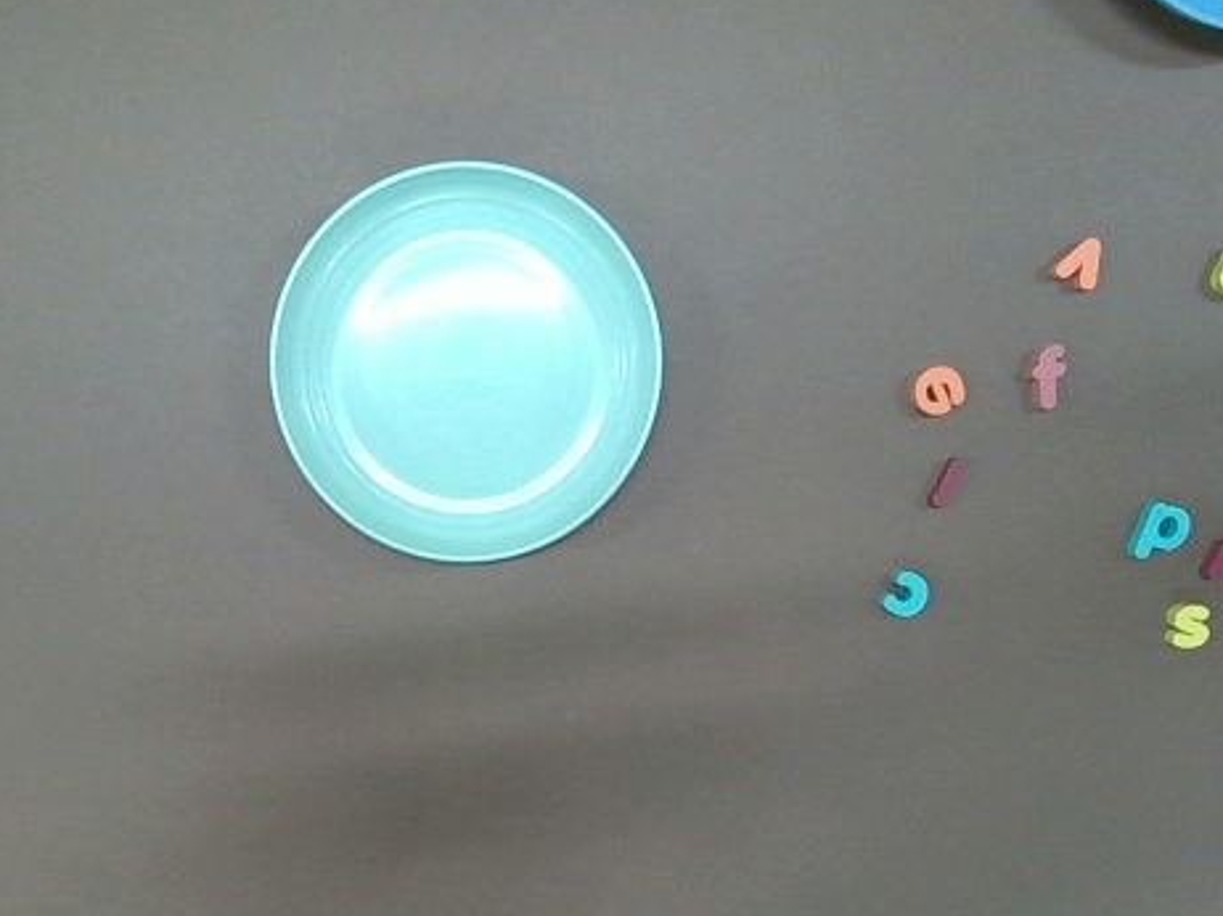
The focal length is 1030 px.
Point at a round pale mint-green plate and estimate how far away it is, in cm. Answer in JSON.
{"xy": [464, 326], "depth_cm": 53.0}
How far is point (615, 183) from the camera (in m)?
0.52
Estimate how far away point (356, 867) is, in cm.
59.2
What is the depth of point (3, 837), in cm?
59.0
